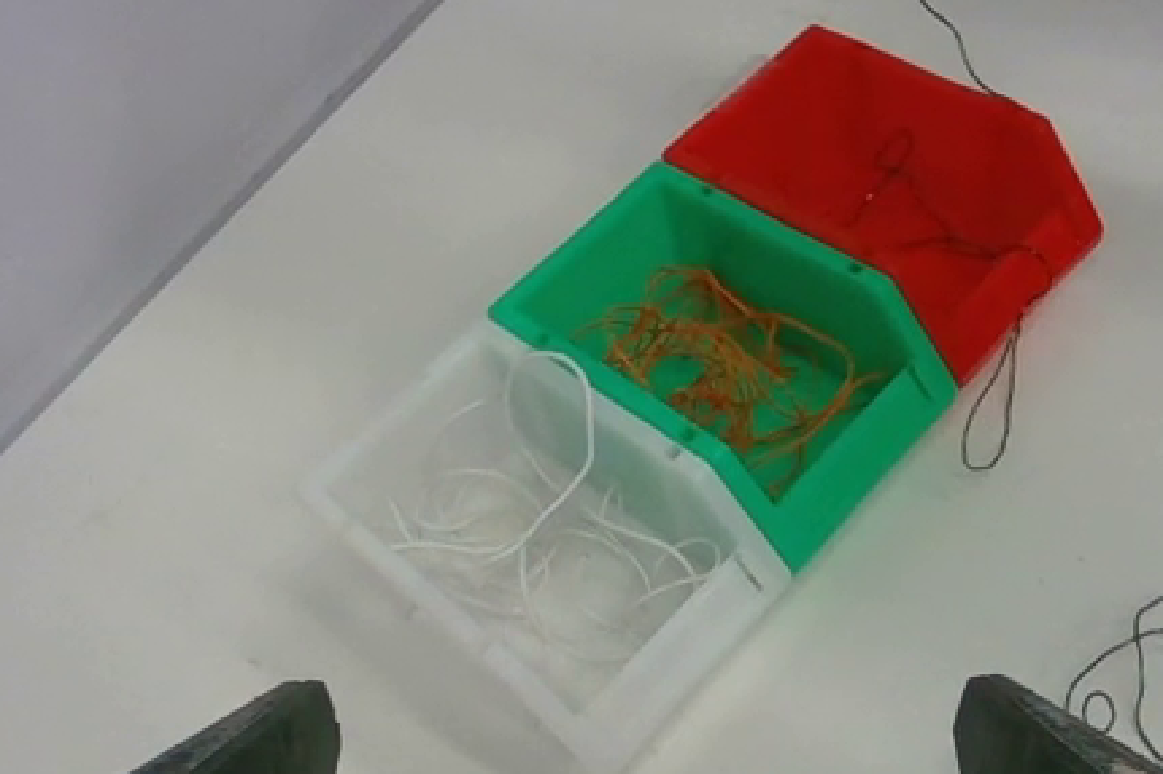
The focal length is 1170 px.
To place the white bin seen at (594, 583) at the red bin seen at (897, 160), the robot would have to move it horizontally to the right in the image.
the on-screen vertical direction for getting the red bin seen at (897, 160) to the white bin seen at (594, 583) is down
